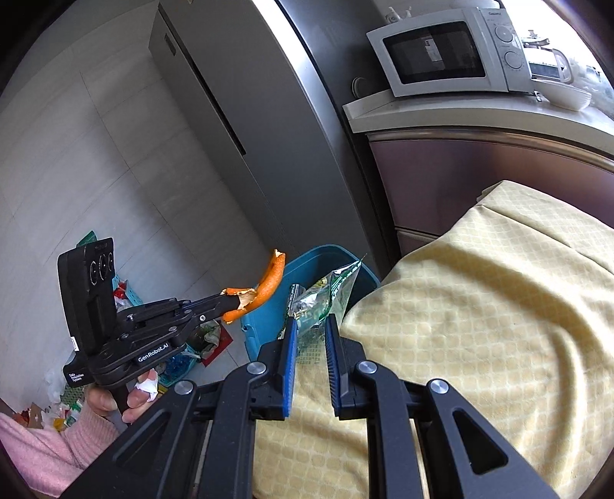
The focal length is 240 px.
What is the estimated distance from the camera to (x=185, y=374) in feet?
3.959

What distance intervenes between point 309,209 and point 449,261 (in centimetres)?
70.0

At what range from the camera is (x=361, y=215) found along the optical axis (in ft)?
2.281

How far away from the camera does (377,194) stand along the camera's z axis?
0.705m

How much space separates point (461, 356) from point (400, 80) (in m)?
0.747

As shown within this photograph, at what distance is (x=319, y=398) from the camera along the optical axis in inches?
6.42

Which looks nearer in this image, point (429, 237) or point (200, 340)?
point (429, 237)

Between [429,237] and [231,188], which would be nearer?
[429,237]

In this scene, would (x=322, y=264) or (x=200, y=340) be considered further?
(x=200, y=340)

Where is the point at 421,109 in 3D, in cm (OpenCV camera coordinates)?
(24.5, -34.1, 38.7)

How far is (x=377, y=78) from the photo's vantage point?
22.27 inches

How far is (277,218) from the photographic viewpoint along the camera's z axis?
1.124 meters

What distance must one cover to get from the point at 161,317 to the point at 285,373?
0.178m

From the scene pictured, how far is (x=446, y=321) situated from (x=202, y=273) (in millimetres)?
1437

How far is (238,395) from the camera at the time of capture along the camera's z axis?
6.2 cm

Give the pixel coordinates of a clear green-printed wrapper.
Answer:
(326, 296)

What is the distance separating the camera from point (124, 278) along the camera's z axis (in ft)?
3.447

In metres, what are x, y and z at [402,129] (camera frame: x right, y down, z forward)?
(0.225, -0.326, 0.463)

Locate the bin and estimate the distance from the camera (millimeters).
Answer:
[326, 257], 408 millimeters
